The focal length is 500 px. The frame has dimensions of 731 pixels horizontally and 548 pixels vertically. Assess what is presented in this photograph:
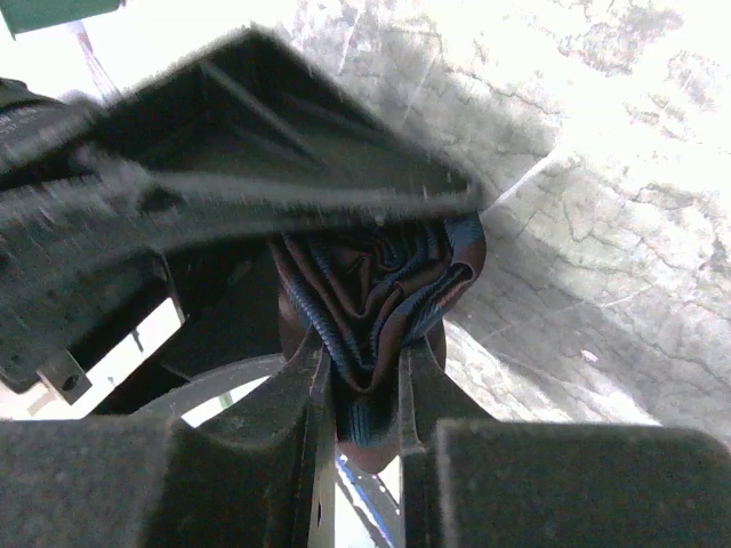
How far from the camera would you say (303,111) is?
0.479 feet

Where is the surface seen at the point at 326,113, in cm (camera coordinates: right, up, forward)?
(-1.1, 4.7, 14.5)

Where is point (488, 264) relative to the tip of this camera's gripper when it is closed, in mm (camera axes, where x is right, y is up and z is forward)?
(35, 21, 2)

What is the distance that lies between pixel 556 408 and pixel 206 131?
5.18 inches

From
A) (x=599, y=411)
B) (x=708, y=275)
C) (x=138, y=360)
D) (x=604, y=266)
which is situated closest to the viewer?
(x=708, y=275)

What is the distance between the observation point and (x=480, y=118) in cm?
12.9

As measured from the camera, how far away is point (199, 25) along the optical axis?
0.924 ft

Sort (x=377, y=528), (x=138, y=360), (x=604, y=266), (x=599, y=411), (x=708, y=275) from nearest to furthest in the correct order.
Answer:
(x=708, y=275)
(x=604, y=266)
(x=599, y=411)
(x=138, y=360)
(x=377, y=528)

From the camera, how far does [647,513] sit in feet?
0.094

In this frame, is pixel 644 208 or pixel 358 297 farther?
pixel 358 297

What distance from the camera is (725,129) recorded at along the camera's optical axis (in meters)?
0.081

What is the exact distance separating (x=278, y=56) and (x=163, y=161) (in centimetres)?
4.5

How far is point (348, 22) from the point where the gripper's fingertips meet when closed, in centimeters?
10.1

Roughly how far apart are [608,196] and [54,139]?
4.74 inches

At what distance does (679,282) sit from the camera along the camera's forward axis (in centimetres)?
10.0

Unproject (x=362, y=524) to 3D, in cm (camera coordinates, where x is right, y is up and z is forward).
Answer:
(-0.2, -22.6, 44.7)

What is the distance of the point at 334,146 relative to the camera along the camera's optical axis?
0.448ft

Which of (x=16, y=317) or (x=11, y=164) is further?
(x=16, y=317)

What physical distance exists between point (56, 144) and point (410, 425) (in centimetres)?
9.5

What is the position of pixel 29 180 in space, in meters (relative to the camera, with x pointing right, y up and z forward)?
(-0.070, 0.019, 0.106)

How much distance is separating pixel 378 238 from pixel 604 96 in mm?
63

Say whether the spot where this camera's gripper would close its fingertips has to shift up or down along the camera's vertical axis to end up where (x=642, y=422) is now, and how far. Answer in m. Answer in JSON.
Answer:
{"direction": "down", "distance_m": 0.021}

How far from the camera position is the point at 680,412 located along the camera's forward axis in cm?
11.3

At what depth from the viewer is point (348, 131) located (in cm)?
14.2

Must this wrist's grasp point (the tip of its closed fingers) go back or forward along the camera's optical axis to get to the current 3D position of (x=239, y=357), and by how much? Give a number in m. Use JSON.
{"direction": "forward", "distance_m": 0.020}

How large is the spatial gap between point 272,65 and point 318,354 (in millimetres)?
86

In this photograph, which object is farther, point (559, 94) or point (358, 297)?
point (358, 297)
